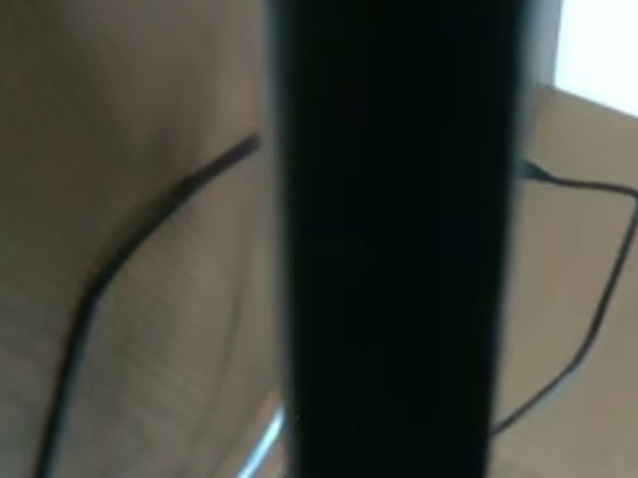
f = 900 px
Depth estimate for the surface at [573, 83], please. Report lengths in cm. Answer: 99.3 cm
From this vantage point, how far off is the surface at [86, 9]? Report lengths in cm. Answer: 26.0 cm
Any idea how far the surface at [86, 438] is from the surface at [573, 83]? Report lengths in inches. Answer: 30.6 in
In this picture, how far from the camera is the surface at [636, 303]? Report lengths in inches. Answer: 35.2 in
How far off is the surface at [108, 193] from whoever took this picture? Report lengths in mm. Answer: 308 mm
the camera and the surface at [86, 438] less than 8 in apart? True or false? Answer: false
